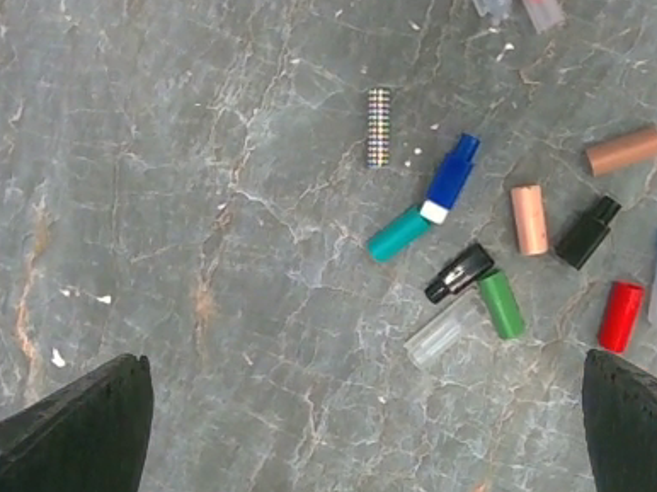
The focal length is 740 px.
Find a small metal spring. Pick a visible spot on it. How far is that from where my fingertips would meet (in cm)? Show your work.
Where the fingertips would meet: pixel (364, 367), depth ≈ 14.9 cm
Small metal spring: pixel (380, 97), depth ≈ 33.3 cm
Forward = object depth - fingertip depth = 33.3 - 14.9 = 18.4 cm
Right of the fingertips ≈ 0.5 cm
Down from the fingertips ≈ -9.9 cm
Distance = √(forward² + right² + down²) = √(18.4² + 0.5² + (-9.9)²) = 20.9 cm
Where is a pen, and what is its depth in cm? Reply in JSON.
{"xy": [545, 12], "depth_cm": 31.2}
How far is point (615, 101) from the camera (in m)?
0.318
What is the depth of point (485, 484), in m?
0.359
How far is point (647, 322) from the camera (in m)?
0.329
